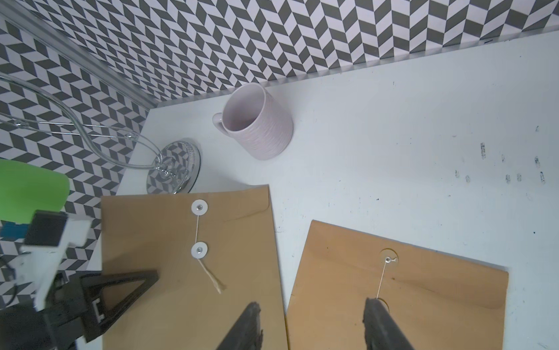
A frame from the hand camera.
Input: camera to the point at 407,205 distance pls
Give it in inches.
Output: I'd say 11.4 in.
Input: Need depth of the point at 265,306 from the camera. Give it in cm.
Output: 32.7 cm, roughly.
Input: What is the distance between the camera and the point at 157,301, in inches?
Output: About 13.0 in from the camera.
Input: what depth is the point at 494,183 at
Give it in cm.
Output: It's 25.4 cm away.
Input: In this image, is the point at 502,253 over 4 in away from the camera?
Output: Yes
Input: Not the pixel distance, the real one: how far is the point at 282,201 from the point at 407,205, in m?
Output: approx 0.191 m
